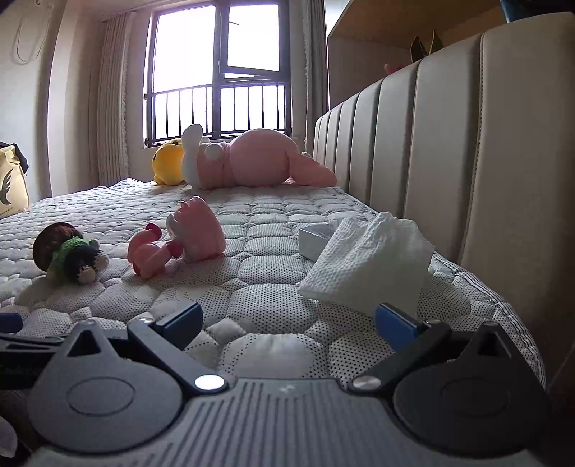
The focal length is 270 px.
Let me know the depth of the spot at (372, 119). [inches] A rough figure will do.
24 inches
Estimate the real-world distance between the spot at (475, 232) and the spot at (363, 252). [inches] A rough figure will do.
8 inches
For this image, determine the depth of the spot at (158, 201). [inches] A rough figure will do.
28 inches
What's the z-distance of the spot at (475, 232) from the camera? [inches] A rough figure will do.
11 inches
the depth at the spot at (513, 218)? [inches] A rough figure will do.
9 inches
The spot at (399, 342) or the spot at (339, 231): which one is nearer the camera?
the spot at (399, 342)
